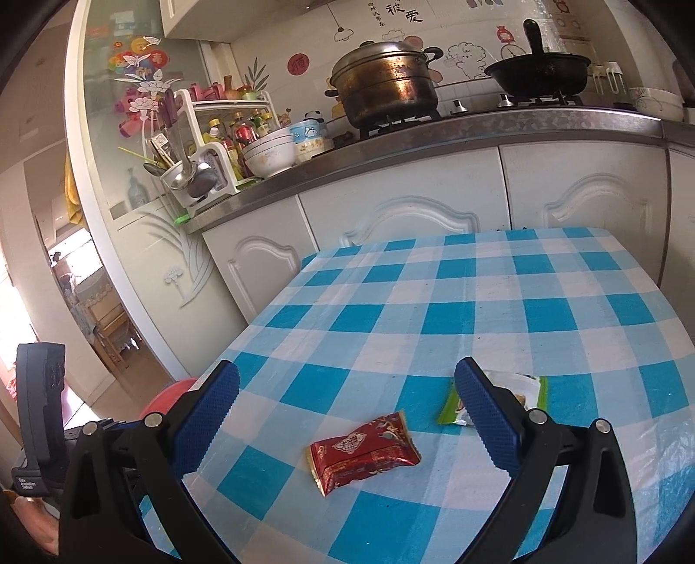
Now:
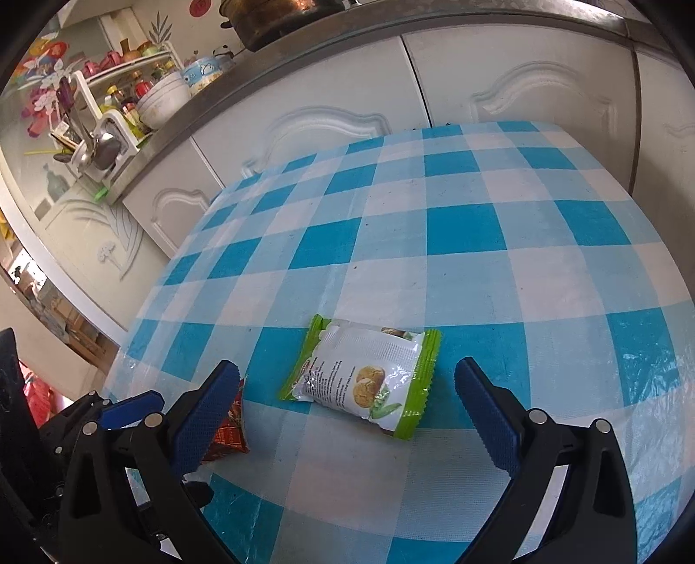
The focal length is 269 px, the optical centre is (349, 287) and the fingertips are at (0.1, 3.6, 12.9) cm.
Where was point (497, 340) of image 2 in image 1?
[577, 383]
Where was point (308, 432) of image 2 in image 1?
[460, 449]
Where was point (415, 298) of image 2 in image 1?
[526, 359]
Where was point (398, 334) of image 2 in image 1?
[528, 376]
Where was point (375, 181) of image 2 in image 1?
[478, 273]
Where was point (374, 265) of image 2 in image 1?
[493, 337]
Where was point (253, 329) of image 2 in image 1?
[397, 376]
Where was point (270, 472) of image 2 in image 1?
[427, 482]
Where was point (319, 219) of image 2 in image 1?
[438, 298]
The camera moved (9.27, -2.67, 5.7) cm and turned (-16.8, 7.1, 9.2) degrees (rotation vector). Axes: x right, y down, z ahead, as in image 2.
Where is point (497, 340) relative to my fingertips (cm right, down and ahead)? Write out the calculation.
Match in image 1: (577, 383)
Lens distortion: too large to triangulate
Estimated depth ≈ 12.3 cm
Right of the camera ≈ 7.7 cm
Down from the camera ≈ 2.8 cm
Offset = (right, down, depth) - fingertips = (7.7, 2.8, 12.3) - (0.1, 3.6, 12.9) = (7.6, -0.8, -0.6) cm
Between the fingers? no
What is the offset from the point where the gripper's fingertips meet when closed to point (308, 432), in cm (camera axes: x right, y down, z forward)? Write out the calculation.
Match in image 1: (460, 449)
Lens distortion: too large to triangulate
Estimated depth ≈ 12.7 cm
Right of the camera ≈ -2.2 cm
Down from the camera ≈ 7.8 cm
Offset = (right, down, depth) - fingertips = (-2.2, 7.8, 12.7) - (0.1, 3.6, 12.9) = (-2.3, 4.2, -0.2) cm
Between the fingers? no
